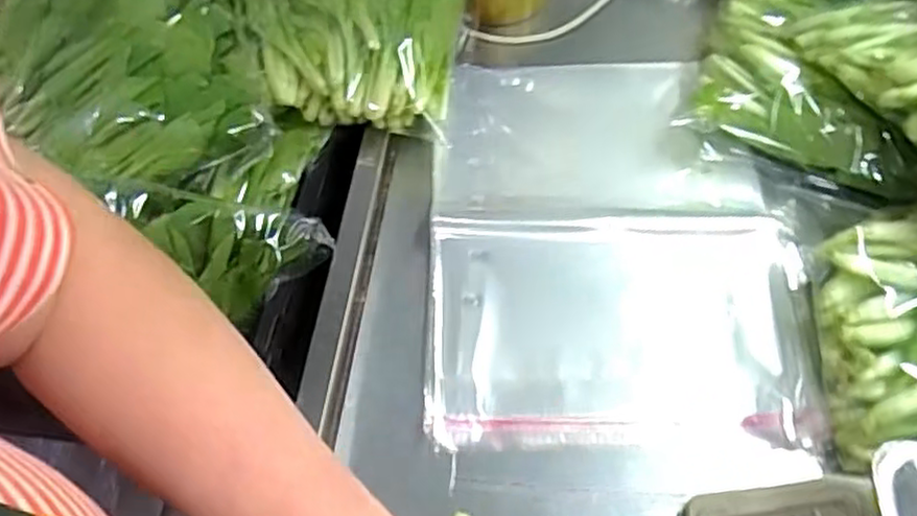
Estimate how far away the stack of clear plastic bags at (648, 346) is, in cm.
49.7
